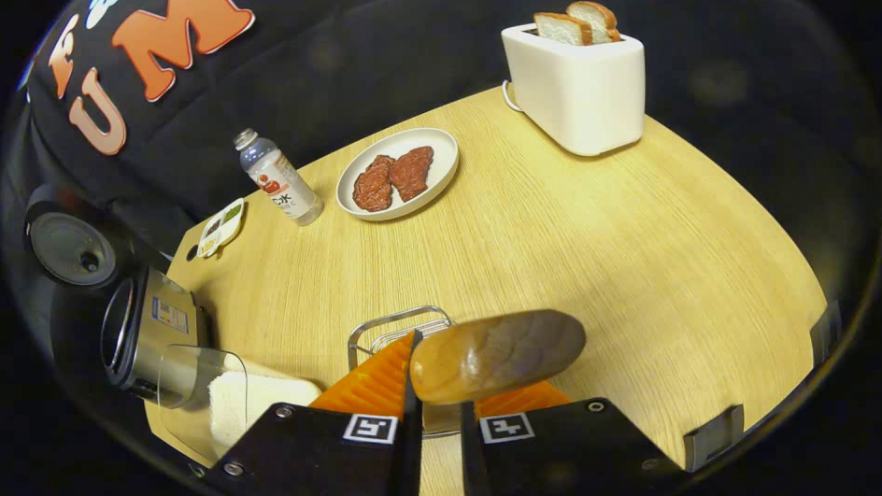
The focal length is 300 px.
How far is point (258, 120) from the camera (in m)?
0.572
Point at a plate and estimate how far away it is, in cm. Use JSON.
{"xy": [414, 138], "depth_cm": 49.8}
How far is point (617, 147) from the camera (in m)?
0.317
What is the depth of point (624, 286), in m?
0.214
